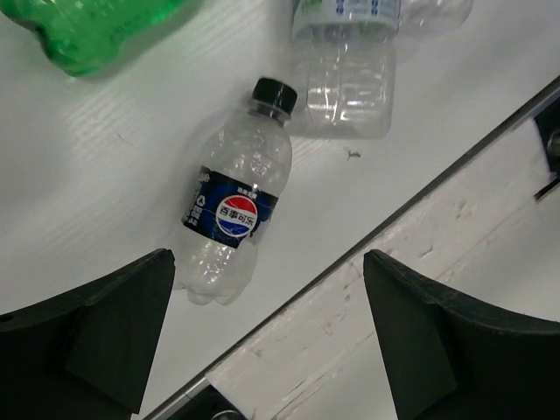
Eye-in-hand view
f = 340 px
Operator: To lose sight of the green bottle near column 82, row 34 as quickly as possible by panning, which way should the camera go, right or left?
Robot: right
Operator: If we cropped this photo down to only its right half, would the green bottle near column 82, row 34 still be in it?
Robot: no
